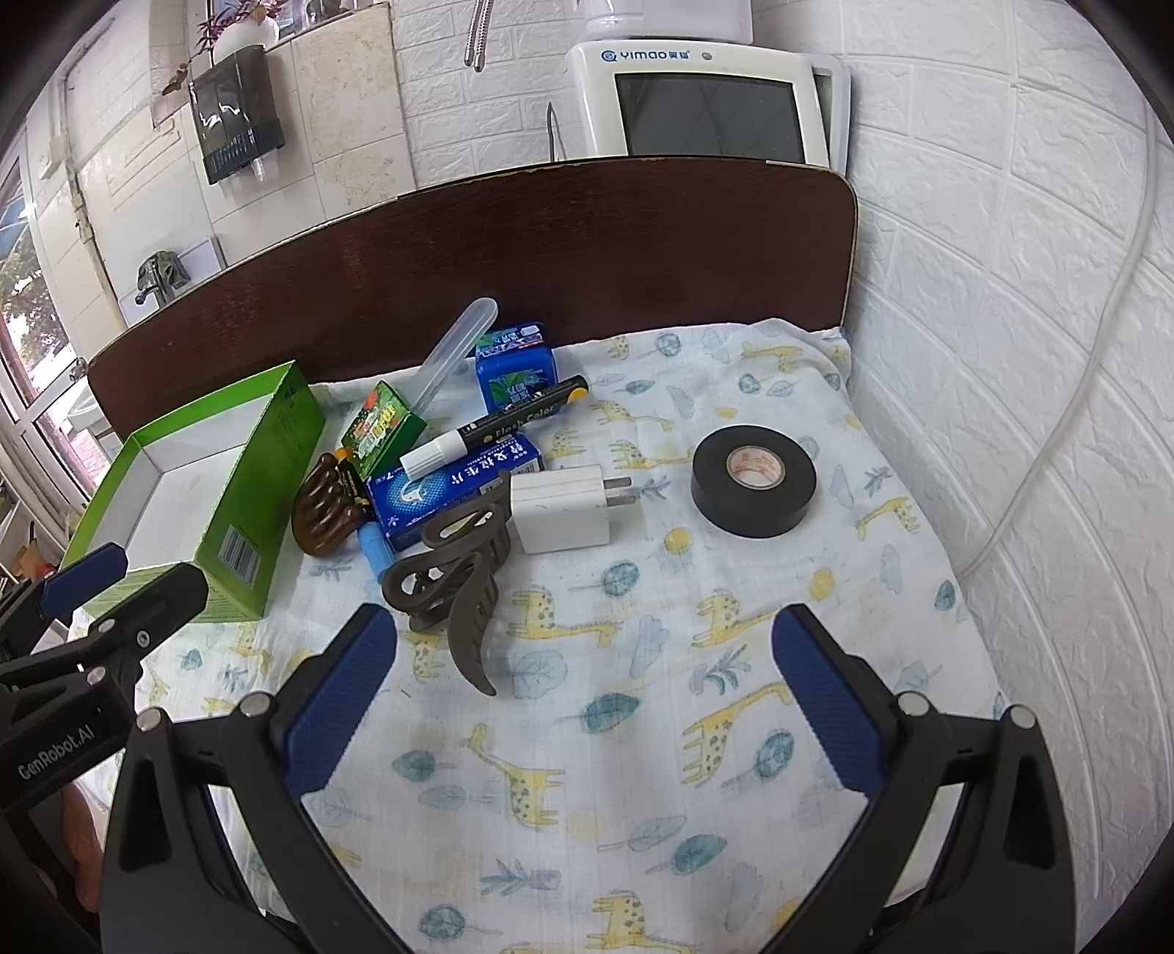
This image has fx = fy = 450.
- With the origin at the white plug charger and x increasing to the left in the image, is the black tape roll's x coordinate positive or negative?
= negative
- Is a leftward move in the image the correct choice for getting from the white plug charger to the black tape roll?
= no
